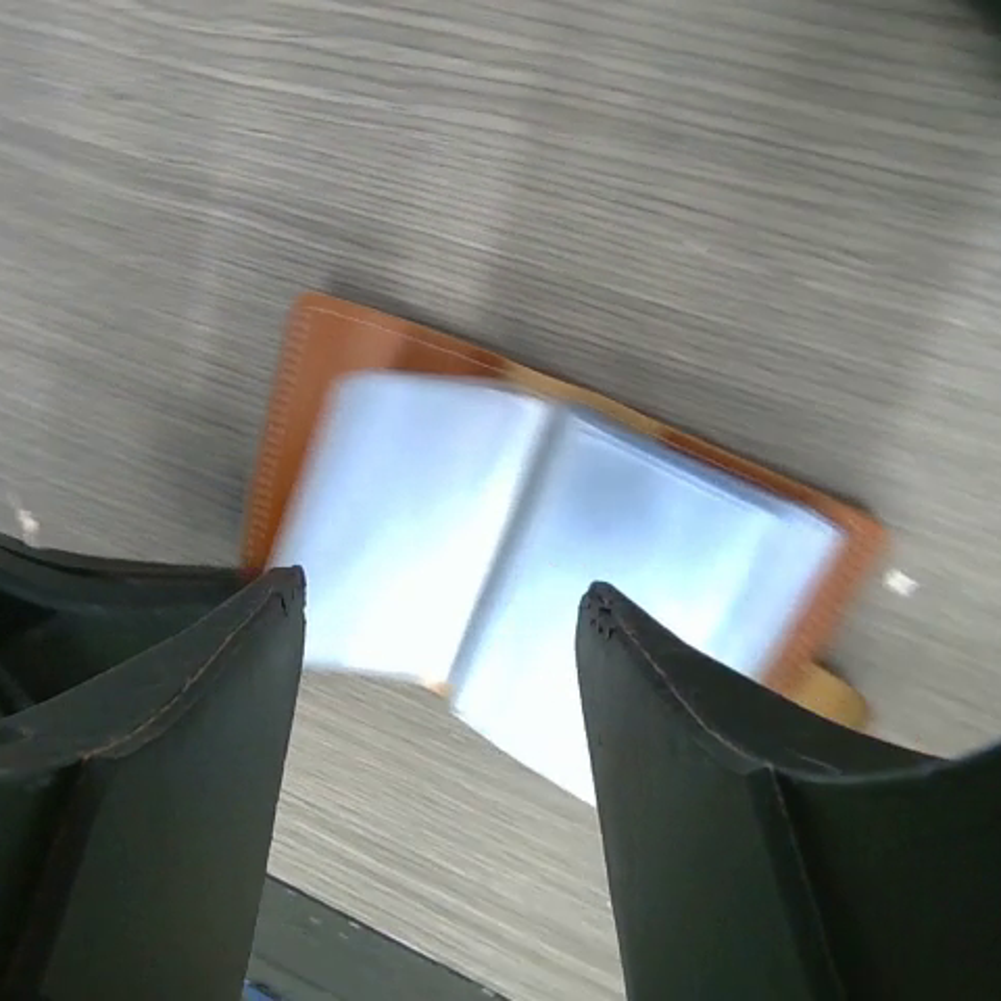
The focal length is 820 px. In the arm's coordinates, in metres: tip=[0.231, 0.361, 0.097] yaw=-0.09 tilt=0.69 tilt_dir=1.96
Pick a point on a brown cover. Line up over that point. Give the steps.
Brown cover: at (334, 338)
Going straight down, the gripper lands at: (545, 495)
Offset right in the picture ≈ -0.057 m
Offset up in the picture ≈ 0.040 m
Picture right, in the arm's axes = (cos(yaw), sin(yaw)) = (cos(-0.09), sin(-0.09)) = (0.996, -0.090)
Picture up, in the arm's axes = (-sin(yaw), cos(yaw)) = (0.090, 0.996)
Move = offset right × picture right + offset up × picture up = -0.057 × (0.996, -0.090) + 0.040 × (0.090, 0.996) = (-0.053, 0.045) m
Goal = tip + move = (0.231, 0.361) + (-0.053, 0.045) = (0.178, 0.406) m
Length of the move = √((-0.053)² + 0.045²) = 0.070 m
Lined up already (within 0.02 m)? 0.070 ≥ 0.02, so no
